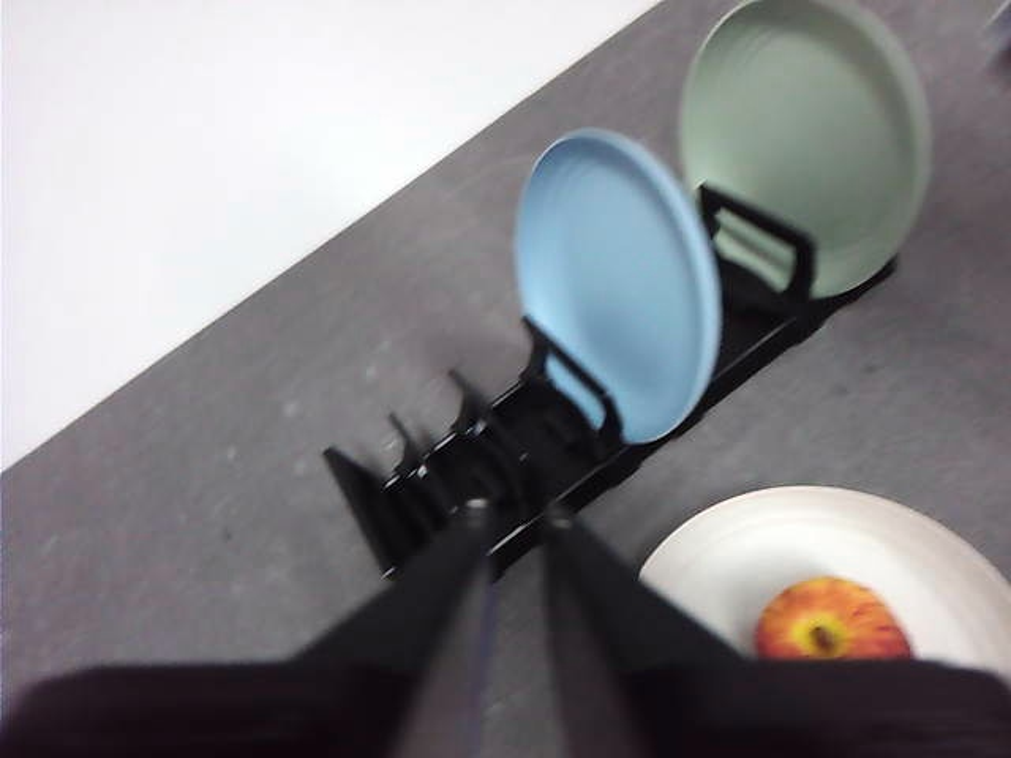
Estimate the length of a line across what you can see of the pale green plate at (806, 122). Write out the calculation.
Physical span ≈ 18.5 cm
Opposite edges: (710, 38), (914, 217)
Span in pixels = √((914 - 710)² + (217 - 38)²) = 271 px
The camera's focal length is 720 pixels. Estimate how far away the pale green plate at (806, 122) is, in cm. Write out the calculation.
Depth = focal length · physical span / span in pixels = 720 · 18.5 / 271 = 49.2 cm
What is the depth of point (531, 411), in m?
0.538
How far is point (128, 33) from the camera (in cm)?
61.7
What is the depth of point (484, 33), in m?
0.773
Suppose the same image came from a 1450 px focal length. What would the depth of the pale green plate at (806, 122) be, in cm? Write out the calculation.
Depth = focal length · physical span / span in pixels = 1450 · 18.5 / 271 = 99.0 cm
